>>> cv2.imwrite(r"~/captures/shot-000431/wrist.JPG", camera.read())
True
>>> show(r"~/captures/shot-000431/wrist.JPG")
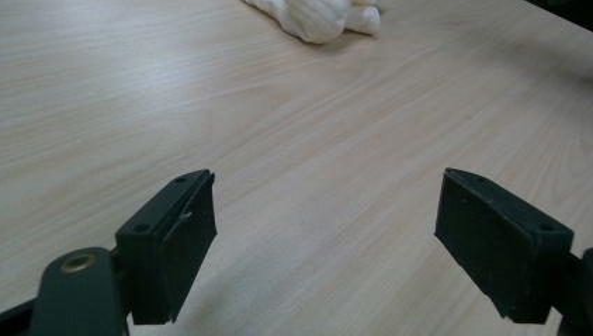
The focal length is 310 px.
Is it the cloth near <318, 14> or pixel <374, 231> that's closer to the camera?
pixel <374, 231>

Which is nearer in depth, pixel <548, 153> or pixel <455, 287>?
pixel <455, 287>

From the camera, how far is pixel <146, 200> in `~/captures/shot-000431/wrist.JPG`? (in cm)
approximately 15 cm

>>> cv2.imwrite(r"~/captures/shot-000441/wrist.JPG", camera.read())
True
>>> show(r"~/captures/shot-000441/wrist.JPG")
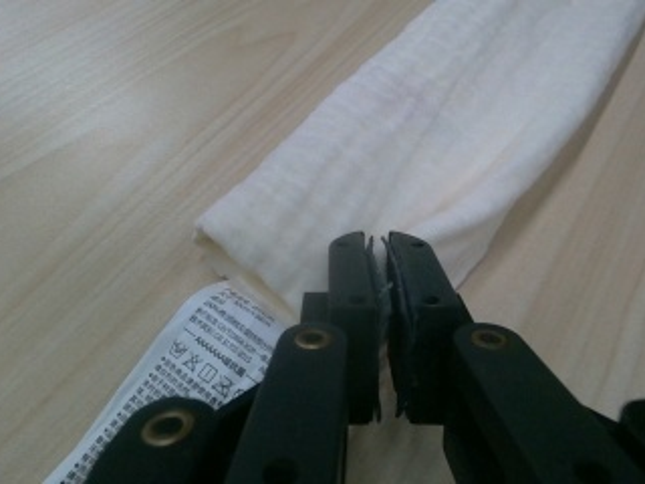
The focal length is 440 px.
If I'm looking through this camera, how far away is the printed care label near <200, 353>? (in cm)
approximately 12 cm

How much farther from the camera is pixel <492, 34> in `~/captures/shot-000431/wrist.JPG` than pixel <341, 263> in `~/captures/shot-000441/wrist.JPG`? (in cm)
28 cm

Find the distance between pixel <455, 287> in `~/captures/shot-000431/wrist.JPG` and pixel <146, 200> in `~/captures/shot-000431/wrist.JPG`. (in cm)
approximately 16 cm

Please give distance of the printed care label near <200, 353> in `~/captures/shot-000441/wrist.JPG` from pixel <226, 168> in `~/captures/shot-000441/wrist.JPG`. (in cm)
approximately 6 cm

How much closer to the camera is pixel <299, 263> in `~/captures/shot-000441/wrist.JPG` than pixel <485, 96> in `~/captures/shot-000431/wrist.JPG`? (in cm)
16 cm

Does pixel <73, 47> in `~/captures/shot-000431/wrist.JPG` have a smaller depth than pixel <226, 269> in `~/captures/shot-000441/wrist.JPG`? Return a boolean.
false

